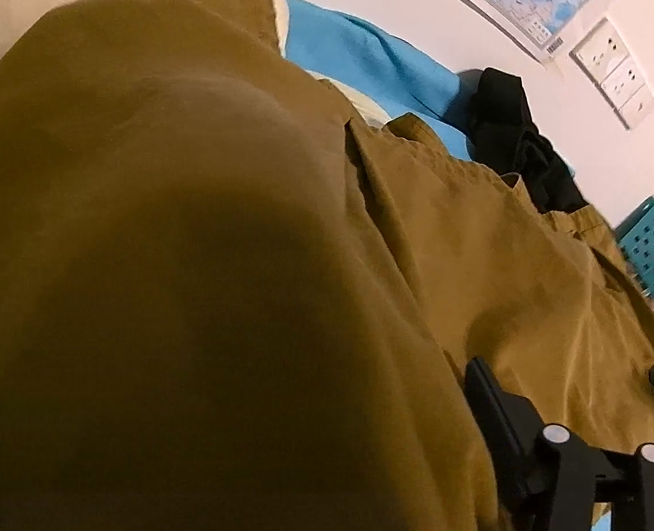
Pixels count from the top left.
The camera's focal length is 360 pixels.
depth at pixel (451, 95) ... 14.4 in
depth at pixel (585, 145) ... 17.7 in
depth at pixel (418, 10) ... 11.4 in
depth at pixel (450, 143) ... 12.6 in
